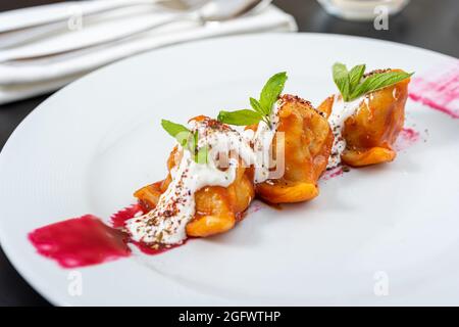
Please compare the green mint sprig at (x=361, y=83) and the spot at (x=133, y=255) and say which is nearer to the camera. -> The spot at (x=133, y=255), it seems.
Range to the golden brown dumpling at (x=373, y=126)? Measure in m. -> The depth is 0.543 metres.
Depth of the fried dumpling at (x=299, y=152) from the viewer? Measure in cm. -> 51.2 centimetres, roughly.
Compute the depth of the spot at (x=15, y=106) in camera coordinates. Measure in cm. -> Around 61.3 centimetres.
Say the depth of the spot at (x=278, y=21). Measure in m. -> Its depth is about 0.695 metres.
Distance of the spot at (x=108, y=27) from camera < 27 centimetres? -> no
